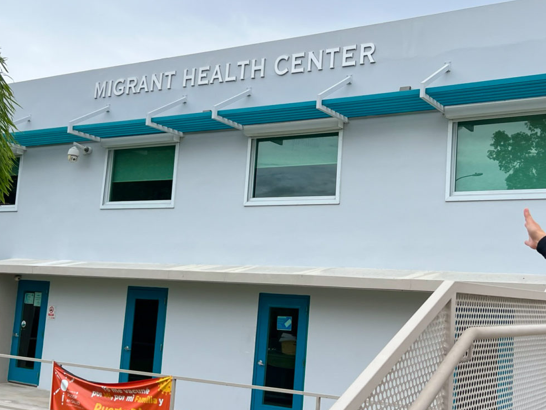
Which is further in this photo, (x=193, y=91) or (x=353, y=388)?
(x=193, y=91)

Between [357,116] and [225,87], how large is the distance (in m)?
2.99

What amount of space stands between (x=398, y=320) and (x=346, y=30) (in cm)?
495

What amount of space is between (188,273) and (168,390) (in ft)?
9.04

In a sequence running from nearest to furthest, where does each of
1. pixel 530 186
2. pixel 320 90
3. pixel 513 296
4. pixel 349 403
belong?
pixel 349 403, pixel 513 296, pixel 530 186, pixel 320 90

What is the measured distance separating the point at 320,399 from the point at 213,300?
3475 mm

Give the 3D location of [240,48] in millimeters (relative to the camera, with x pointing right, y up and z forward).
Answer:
(-595, 2911, 12907)

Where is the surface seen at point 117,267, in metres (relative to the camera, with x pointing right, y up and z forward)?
(-2.88, -1.16, 13.11)

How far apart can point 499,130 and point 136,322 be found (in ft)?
25.3

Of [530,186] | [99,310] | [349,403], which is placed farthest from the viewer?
[99,310]

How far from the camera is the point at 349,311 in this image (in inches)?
436

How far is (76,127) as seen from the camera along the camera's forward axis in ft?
46.2

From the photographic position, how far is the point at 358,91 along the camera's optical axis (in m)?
11.4

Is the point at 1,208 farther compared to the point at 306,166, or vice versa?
the point at 1,208

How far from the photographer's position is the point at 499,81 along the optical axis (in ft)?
30.6

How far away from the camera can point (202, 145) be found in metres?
13.1

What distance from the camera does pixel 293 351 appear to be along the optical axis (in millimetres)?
11657

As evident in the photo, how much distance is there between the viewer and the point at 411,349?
2283mm

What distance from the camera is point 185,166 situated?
13.3 metres

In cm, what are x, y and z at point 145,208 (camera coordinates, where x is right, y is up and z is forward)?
(-247, -6, 1369)

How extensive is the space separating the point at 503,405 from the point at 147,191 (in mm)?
11352

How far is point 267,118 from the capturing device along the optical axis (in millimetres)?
11808

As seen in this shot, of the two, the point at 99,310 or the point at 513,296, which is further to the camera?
the point at 99,310
